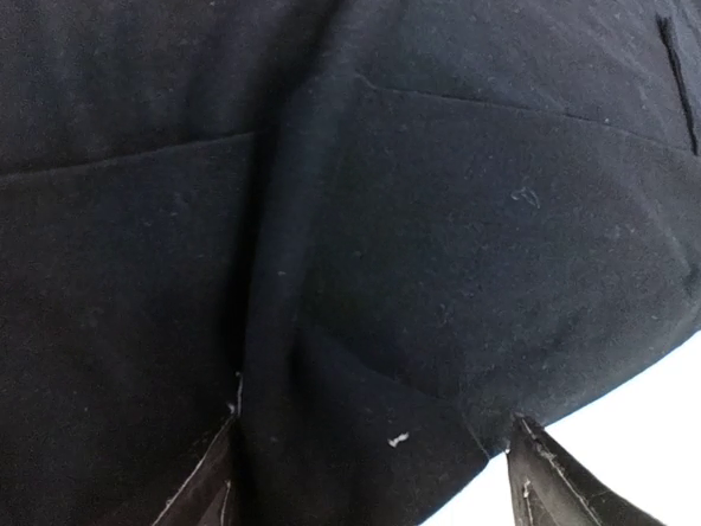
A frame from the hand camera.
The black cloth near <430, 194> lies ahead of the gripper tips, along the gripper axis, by 5.4 cm.
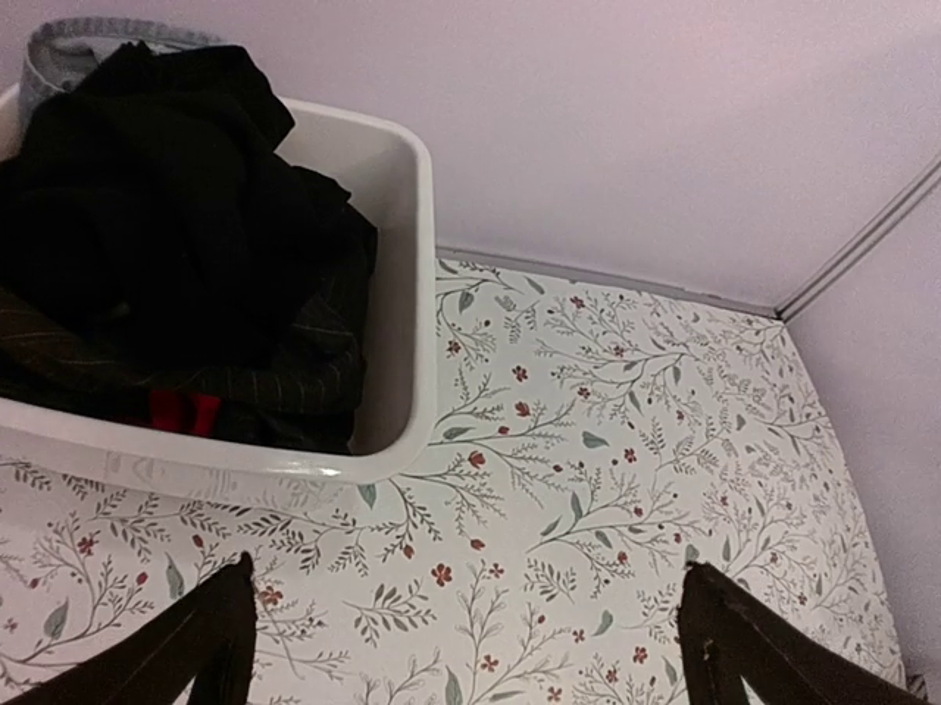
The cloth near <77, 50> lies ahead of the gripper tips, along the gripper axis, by 23.8 cm.
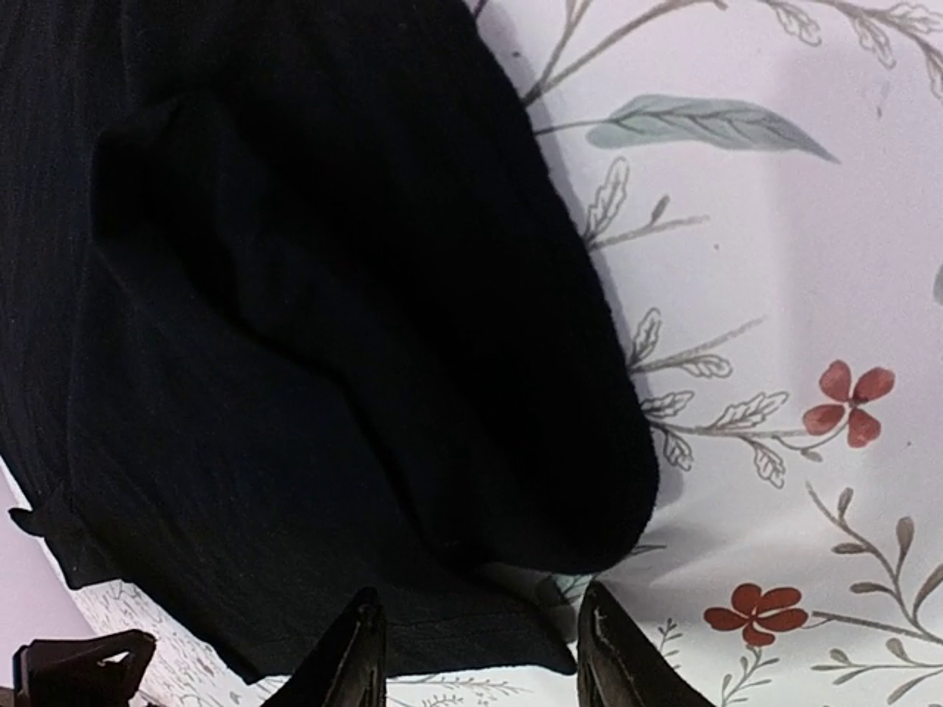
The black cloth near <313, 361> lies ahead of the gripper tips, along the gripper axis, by 2.2 cm.
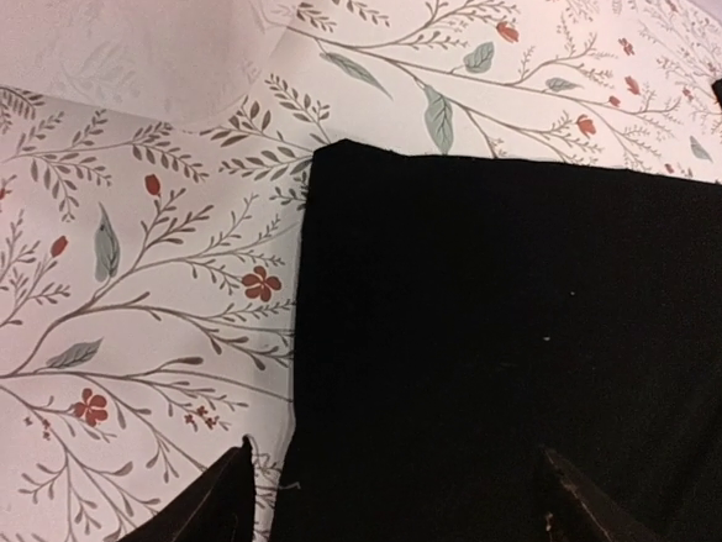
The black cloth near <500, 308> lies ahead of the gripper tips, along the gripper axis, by 9.6 cm.
